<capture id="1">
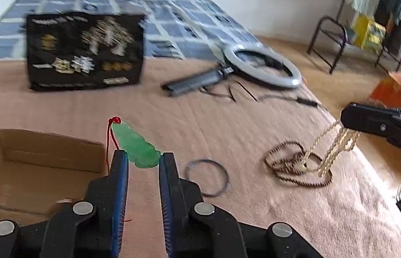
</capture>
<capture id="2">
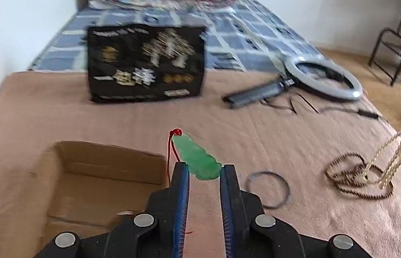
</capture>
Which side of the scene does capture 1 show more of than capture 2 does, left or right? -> right
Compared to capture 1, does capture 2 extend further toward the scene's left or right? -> left
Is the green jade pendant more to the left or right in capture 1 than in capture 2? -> left
